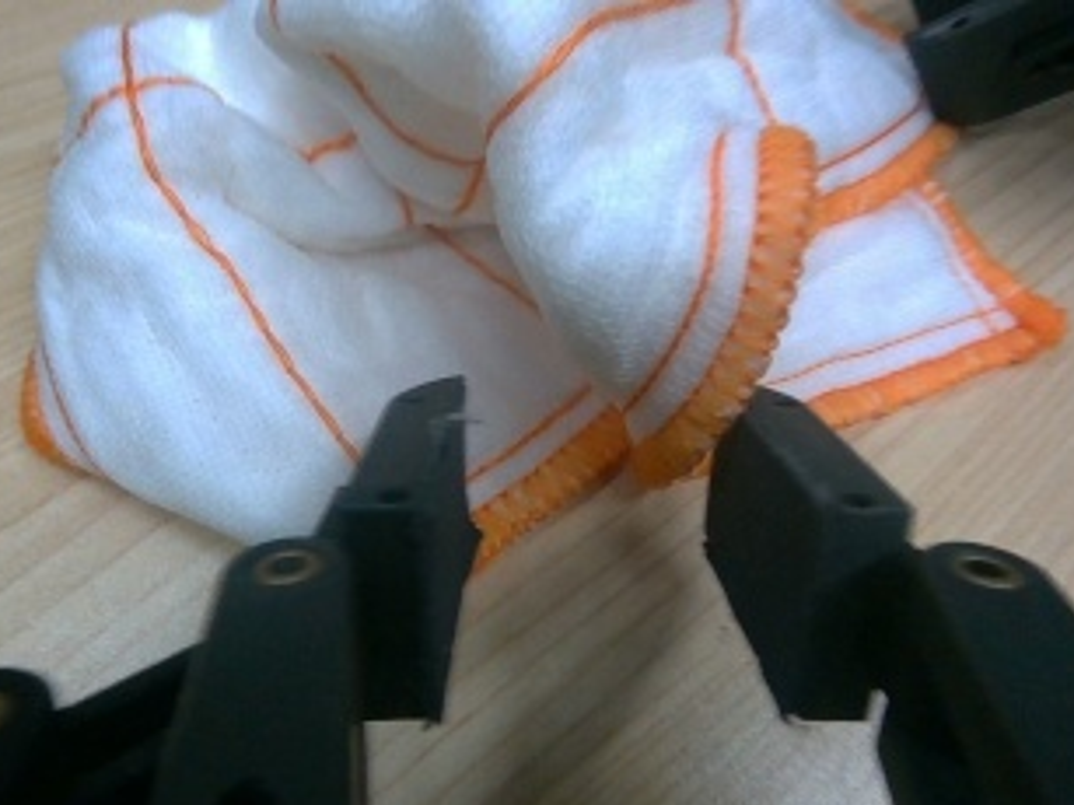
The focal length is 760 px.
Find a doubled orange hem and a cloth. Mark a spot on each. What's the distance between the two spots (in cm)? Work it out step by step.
Doubled orange hem: at (673, 449), depth ≈ 8.8 cm
Cloth: at (585, 201), depth ≈ 9.1 cm
Offset across the image ≈ 3.1 cm
Depth offset = 9.1 - 8.8 = 0.3 cm
Straight-line distance = sqrt(offset across the image^2 + depth offset^2) = sqrt(3.1^2 + 0.3^2) = 3.1 cm
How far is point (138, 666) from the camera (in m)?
0.10
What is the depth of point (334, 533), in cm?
7.2
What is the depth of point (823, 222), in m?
0.14
